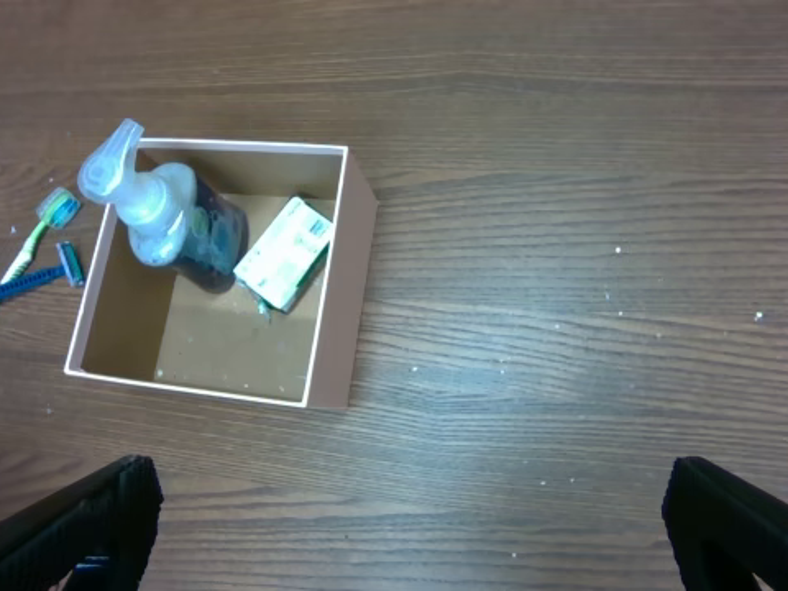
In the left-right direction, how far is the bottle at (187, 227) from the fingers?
Left 16.4 centimetres.

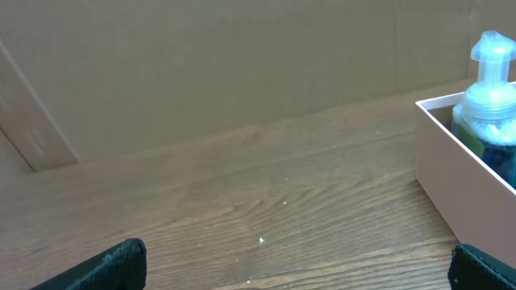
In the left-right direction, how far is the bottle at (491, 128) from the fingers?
Right 16.2 centimetres.

